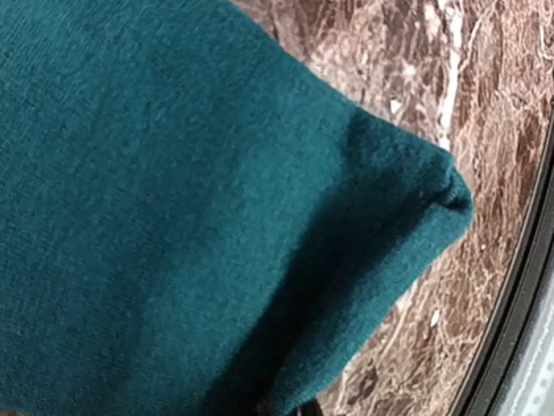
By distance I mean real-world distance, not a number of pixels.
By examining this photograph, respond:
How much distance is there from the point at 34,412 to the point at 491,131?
15.5 centimetres

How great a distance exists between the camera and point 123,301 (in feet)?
0.25

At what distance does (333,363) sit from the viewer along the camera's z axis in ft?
0.30

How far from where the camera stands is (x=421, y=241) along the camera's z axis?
10.3 centimetres

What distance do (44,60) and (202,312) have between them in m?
0.05

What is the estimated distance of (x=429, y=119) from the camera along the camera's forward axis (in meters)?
0.12

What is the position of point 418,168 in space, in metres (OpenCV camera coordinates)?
(0.034, -0.009, 0.105)

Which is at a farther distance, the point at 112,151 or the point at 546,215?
the point at 546,215

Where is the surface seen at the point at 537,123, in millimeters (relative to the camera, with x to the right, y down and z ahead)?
(113, -34, 171)

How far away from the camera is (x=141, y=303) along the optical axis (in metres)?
0.08

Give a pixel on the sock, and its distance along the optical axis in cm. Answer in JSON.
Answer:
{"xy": [100, 152], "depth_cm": 6.8}

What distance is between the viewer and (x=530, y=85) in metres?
0.16

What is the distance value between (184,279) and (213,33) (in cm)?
4.5

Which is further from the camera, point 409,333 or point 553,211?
point 553,211

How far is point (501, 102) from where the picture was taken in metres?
0.15

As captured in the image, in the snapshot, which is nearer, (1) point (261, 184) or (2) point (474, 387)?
(1) point (261, 184)

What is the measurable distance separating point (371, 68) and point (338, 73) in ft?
0.04

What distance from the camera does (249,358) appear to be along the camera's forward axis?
93 millimetres
